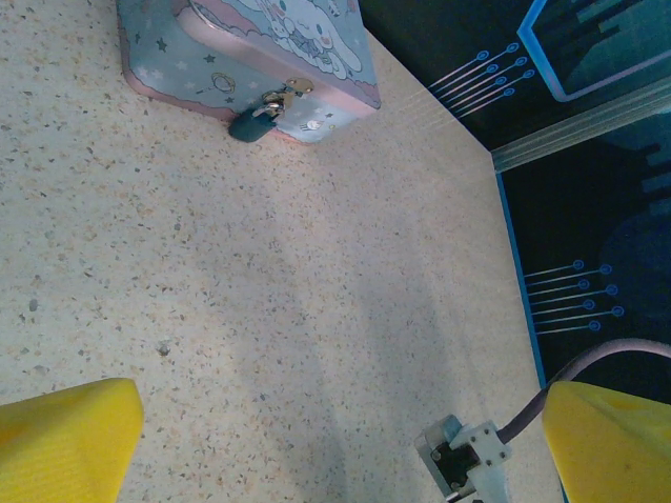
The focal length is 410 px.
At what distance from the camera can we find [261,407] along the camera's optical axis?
0.256 meters

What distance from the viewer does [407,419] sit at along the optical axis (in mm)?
369

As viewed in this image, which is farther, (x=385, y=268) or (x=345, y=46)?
(x=385, y=268)

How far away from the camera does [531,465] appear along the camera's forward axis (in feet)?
1.828

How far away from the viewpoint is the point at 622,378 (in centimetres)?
65.6

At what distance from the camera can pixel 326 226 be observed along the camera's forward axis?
35.5 cm

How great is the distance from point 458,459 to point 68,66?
312 mm

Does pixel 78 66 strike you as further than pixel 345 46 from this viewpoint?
No

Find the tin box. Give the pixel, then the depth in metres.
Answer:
(252, 42), 0.226 metres

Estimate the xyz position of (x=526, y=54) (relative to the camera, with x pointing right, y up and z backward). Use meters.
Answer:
(0.293, 0.303, -0.622)

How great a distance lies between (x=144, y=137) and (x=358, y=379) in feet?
0.771

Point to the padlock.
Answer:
(252,124)

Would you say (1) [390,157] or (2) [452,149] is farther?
(2) [452,149]

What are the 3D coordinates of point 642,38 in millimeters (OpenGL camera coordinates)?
(458, 318, -606)

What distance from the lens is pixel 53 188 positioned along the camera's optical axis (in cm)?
19.9

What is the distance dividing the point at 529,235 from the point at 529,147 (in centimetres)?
17.6

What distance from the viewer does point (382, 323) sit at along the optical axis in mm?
379

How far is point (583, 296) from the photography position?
2.360 feet

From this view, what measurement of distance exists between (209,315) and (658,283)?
72.2 cm
